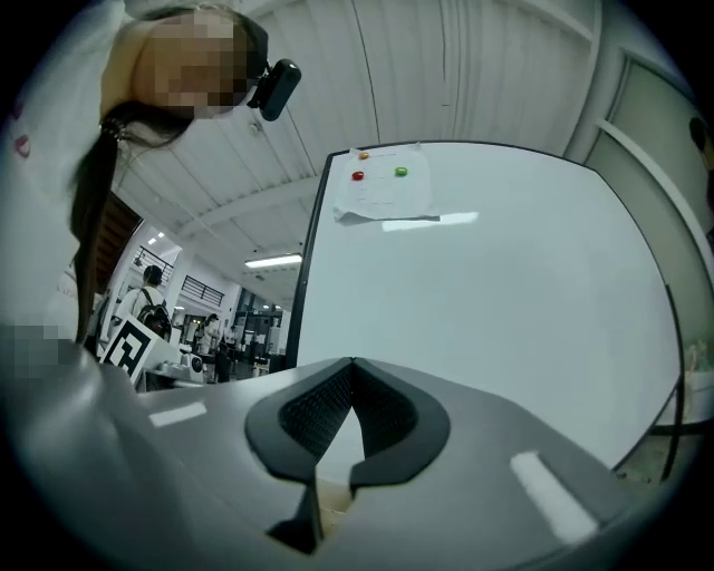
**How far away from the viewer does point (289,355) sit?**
Close to 21.8 cm.

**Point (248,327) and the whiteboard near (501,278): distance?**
Best guess: 388.6 cm.

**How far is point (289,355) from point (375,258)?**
Roughly 19.0 cm in a straight line.

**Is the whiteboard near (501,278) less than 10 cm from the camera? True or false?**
False

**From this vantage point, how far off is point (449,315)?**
It's roughly 20.1 cm from the lens.

